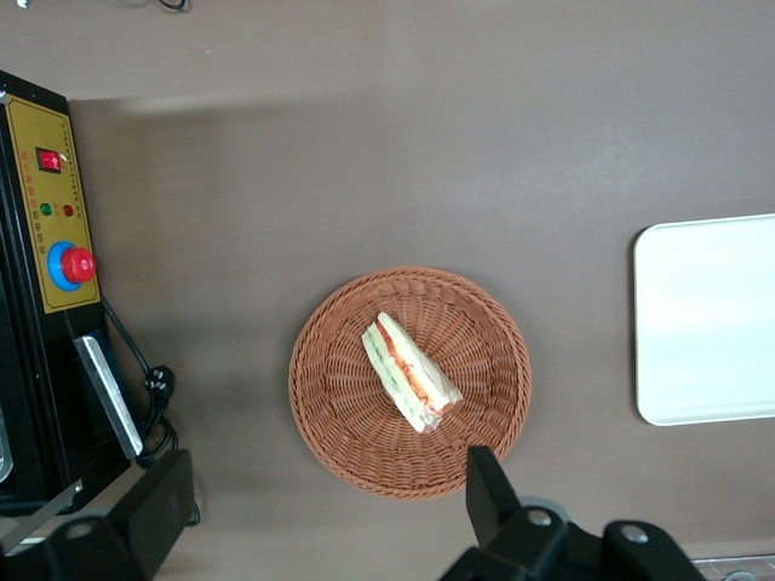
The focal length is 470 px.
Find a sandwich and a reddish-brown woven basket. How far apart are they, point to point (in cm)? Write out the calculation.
Sandwich: at (424, 393), depth ≈ 50.9 cm
Reddish-brown woven basket: at (351, 424), depth ≈ 62.2 cm
Offset across the image ≈ 10.9 cm
Depth offset = 62.2 - 50.9 = 11.3 cm
Straight-line distance = √(offset across the image² + depth offset²) = √(10.9² + 11.3²) = 15.7 cm
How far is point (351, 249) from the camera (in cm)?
60.0
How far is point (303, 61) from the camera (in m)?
0.572
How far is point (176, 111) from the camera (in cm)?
58.3
